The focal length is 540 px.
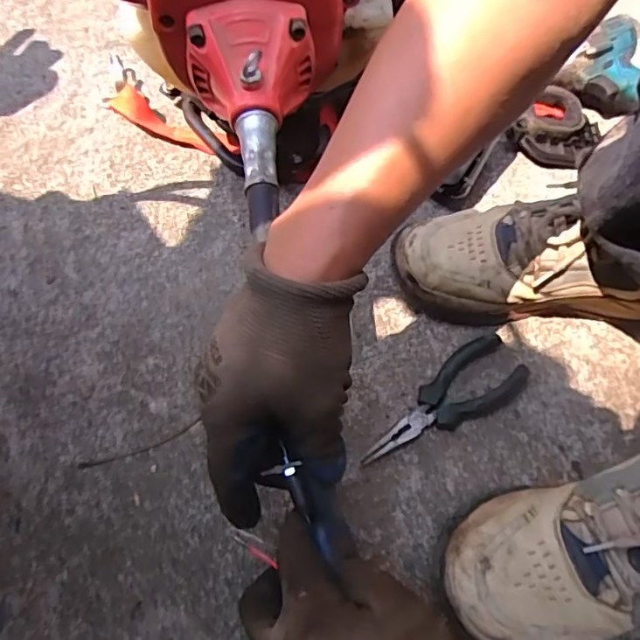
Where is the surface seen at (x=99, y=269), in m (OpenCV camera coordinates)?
(-0.208, -0.047, 0.510)

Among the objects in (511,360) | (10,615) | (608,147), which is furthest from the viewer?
(511,360)

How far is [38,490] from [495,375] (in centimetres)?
38.7

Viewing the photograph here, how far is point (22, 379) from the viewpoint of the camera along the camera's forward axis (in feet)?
1.509

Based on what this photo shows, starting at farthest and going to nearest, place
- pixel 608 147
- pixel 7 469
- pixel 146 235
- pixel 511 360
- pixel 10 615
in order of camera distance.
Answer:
pixel 146 235
pixel 511 360
pixel 7 469
pixel 10 615
pixel 608 147

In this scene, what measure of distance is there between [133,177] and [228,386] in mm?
378

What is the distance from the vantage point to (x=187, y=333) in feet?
1.599

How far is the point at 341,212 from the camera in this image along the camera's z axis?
10.27 inches

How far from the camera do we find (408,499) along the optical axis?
43.2 cm

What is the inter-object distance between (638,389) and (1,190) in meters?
0.637

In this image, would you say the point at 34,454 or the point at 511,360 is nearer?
the point at 34,454

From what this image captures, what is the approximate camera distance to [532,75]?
0.869 ft

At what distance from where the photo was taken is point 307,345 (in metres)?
0.265

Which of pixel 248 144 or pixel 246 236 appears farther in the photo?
pixel 246 236

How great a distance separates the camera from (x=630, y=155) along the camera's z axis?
0.935ft

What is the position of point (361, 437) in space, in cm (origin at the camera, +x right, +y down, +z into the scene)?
(3.5, 9.8, 45.1)

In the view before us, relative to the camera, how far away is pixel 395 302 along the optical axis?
19.76 inches

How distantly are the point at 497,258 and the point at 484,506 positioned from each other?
0.648 ft

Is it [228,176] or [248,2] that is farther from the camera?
[228,176]

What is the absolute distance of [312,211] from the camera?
0.265 m

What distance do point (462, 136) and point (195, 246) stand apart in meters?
0.321

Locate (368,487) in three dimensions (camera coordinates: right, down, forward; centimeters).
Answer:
(3.9, 13.5, 43.5)

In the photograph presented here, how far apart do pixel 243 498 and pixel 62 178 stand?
415 mm
